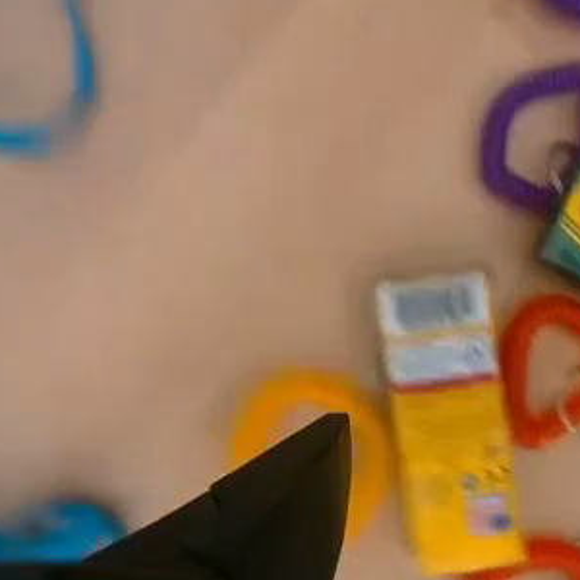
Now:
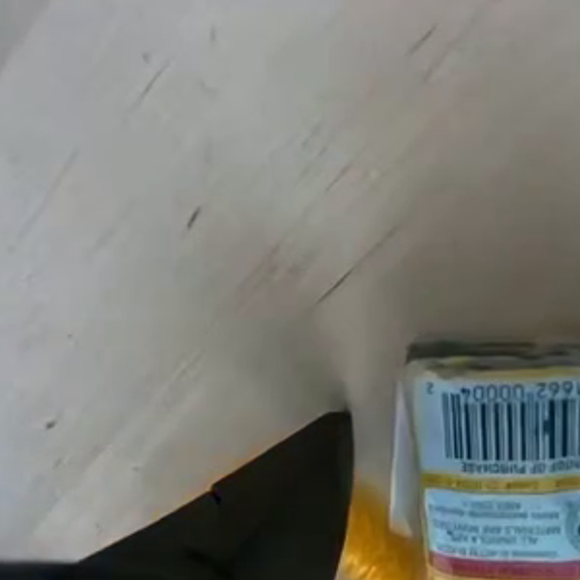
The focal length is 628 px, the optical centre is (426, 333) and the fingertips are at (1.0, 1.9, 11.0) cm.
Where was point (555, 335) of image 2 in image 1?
[442, 268]
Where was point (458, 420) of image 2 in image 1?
[403, 305]
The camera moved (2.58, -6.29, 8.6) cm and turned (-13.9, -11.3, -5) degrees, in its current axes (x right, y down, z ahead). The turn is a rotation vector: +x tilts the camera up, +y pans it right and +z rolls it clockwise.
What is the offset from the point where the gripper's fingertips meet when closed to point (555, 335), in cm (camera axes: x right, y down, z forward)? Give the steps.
Same point in image 1: (442, 268)
Lens distortion: small
Without the rotation = (442, 268) rotated by (13.9, 11.3, 5) degrees = (587, 110)
Disparity in y = 110 - 335 = -225 px
Pixels from centre = 110 - 333 = -223 px
Depth = (focal length · move down - pixels from centre · move ahead) / disparity = (628 · (-6.29) - (-223) · 8.6) / (-225) = (-3950.12 - (-1917.8)) / (-225) = -2032.32 / (-225) = 9.0 cm
Right of the camera = (x - centre x) · depth / focal length = (555 - 426) · 9.0 / 628 = 1.8 cm
Down from the camera = (y - centre y) · depth / focal length = (335 - 333) · 9.0 / 628 = 0.0 cm
Offset = (right, down, depth) - fingertips = (1.8, 0.0, 9.0) - (1.0, 1.9, 11.0) = (0.8, -1.9, -2.0) cm
Between the fingers? no
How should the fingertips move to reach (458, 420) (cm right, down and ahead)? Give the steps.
Same point in image 1: (403, 305)
Lens distortion: small
Without the rotation = (403, 305) rotated by (13.9, 11.3, 5) degrees = (540, 149)
Disparity in y = 149 - 420 = -271 px
Pixels from centre = 149 - 333 = -184 px
Depth = (focal length · move down - pixels from centre · move ahead) / disparity = (628 · (-6.29) - (-184) · 8.6) / (-271) = (-3950.12 - (-1582.4)) / (-271) = -2367.72 / (-271) = 8.7 cm
Right of the camera = (x - centre x) · depth / focal length = (458 - 426) · 8.7 / 628 = 0.4 cm
Down from the camera = (y - centre y) · depth / focal length = (420 - 333) · 8.7 / 628 = 1.2 cm
Offset = (right, down, depth) - fingertips = (0.4, 1.2, 8.7) - (1.0, 1.9, 11.0) = (-0.6, -0.7, -2.3) cm
Between the fingers? maybe
